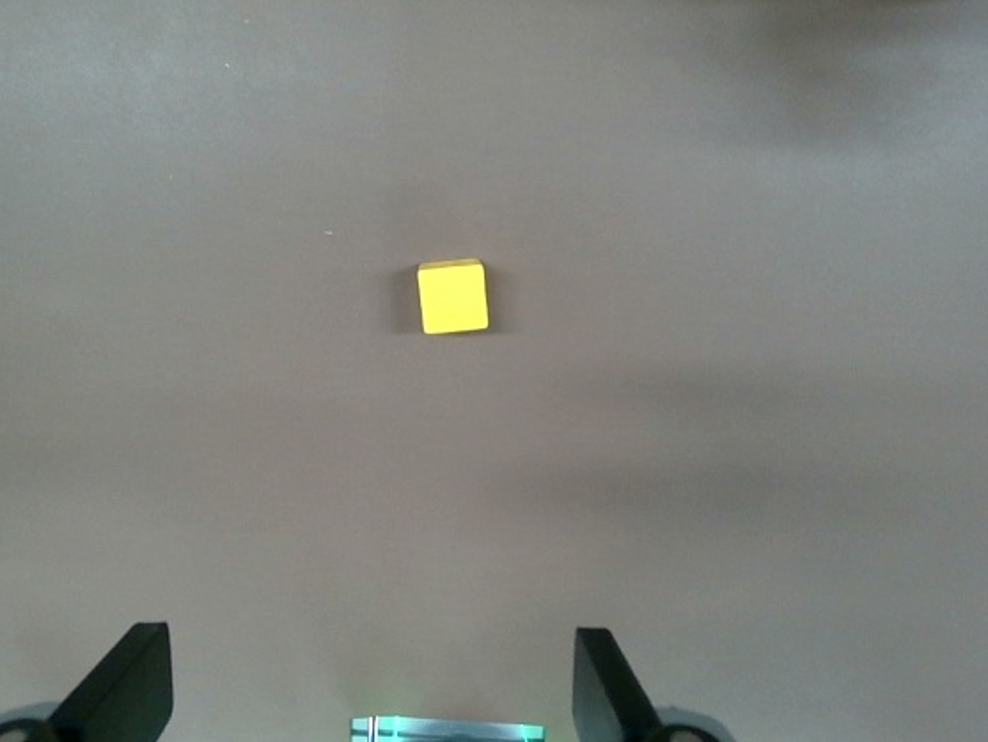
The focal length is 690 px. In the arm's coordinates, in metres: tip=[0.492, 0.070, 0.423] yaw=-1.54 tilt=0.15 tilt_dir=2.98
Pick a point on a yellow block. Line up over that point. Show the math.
Yellow block: at (453, 293)
Going straight down, the gripper lands at: (420, 334)
Error right in the image ~ 0.026 m
Error up in the image ~ 0.040 m
Image right, in the arm's axes = (cos(yaw), sin(yaw)) = (cos(-1.54), sin(-1.54)) = (0.031, -1.000)
Image up, in the arm's axes = (-sin(yaw), cos(yaw)) = (1.000, 0.031)
Move = error right * image right + error up * image up = 0.026 * (0.031, -1.000) + 0.040 * (1.000, 0.031) = (0.041, -0.025) m
Goal = tip + move = (0.492, 0.070) + (0.041, -0.025) = (0.533, 0.045) m
Length of the move = sqrt(0.041**2 + (-0.025)**2) = 0.048 m
Lined up already (within 0.02 m)? 0.048 >= 0.02, so no
